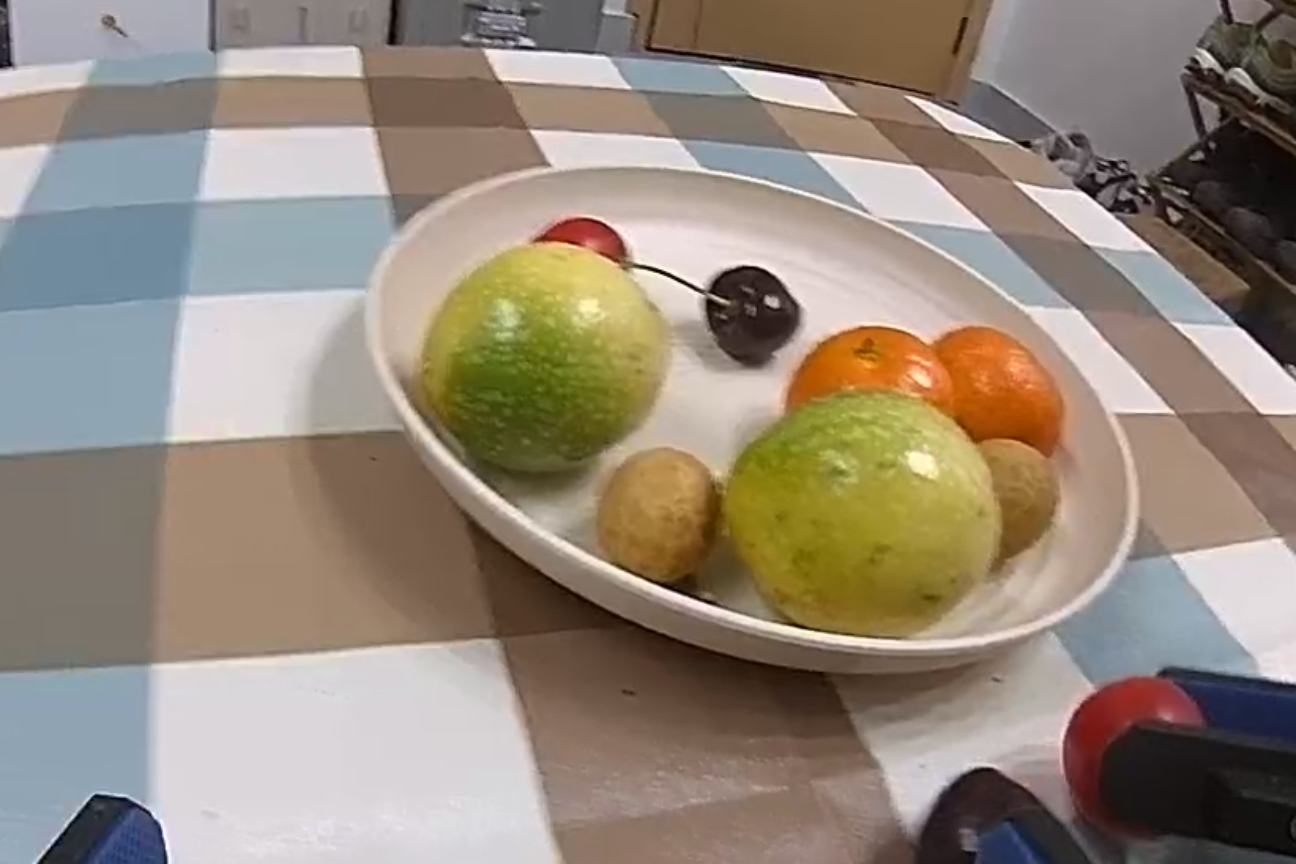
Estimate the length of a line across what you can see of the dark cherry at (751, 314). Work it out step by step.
Physical span ≈ 2.9 cm
Opposite edges: (714, 277), (783, 346)
Apparent span = √((783 − 714)² + (346 − 277)²) = 98 px
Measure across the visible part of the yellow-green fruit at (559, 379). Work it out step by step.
Physical span ≈ 4.9 cm
Opposite edges: (473, 271), (612, 445)
Apparent span = √((612 − 473)² + (445 − 271)²) = 223 px
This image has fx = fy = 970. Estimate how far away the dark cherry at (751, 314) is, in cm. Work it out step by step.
Depth = focal length × physical span / apparent span = 970 × 2.9 / 98 = 28.7 cm
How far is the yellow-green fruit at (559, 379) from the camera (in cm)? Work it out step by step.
Depth = focal length × physical span / apparent span = 970 × 4.9 / 223 = 21.3 cm
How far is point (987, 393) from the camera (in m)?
0.237
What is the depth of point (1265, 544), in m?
0.280
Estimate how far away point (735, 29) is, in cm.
231.6
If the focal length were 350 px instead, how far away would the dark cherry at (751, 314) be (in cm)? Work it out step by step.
Depth = focal length × physical span / apparent span = 350 × 2.9 / 98 = 10.4 cm
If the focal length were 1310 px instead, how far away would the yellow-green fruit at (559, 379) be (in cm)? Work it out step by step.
Depth = focal length × physical span / apparent span = 1310 × 4.9 / 223 = 28.8 cm
